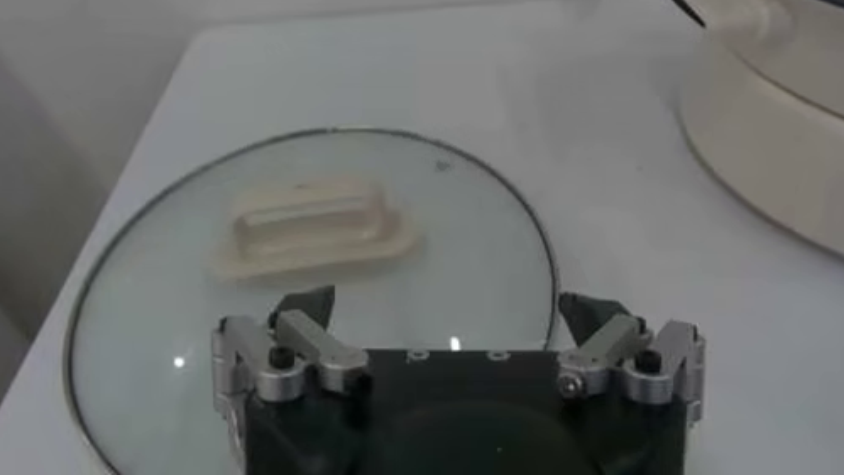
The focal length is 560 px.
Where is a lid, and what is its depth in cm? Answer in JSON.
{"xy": [455, 293], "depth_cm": 32.5}
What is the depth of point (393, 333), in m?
0.307
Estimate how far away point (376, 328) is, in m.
0.310
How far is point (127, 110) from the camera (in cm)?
67.5
